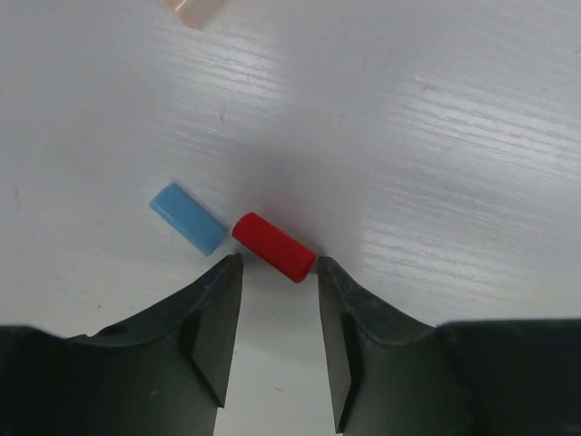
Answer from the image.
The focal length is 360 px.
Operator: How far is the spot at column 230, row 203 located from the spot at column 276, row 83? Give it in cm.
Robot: 4.9
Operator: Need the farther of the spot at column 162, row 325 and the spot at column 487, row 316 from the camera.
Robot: spot at column 487, row 316
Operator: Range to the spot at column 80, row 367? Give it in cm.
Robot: 4.3
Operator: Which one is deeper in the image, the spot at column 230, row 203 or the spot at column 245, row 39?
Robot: spot at column 230, row 203
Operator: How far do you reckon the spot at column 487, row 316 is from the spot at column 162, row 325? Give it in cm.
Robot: 14.2
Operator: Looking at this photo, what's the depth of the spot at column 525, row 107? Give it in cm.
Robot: 12.2
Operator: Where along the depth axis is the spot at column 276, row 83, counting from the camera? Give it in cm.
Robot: 12.3
